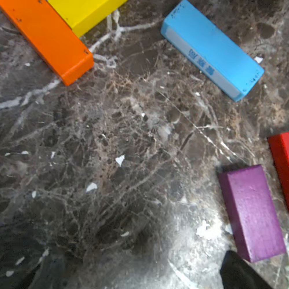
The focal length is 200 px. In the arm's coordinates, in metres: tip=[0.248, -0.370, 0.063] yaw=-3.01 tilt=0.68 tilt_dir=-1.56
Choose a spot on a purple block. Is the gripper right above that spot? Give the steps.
Purple block: at (250, 213)
Going straight down, the gripper lands at: (132, 237)
Error right in the image ~ 0.083 m
Error up in the image ~ 0.015 m
Image right, in the arm's axes = (cos(yaw), sin(yaw)) = (cos(-3.01), sin(-3.01)) = (-0.991, -0.131)
Image up, in the arm's axes = (-sin(yaw), cos(yaw)) = (0.131, -0.991)
Move = error right * image right + error up * image up = 0.083 * (-0.991, -0.131) + 0.015 * (0.131, -0.991) = (-0.080, -0.026) m
New position = tip + move = (0.248, -0.370) + (-0.080, -0.026) = (0.168, -0.396) m
Length of the move = sqrt((-0.080)**2 + (-0.026)**2) = 0.084 m
Lined up (within 0.02 m)? 0.084 >= 0.02, so no
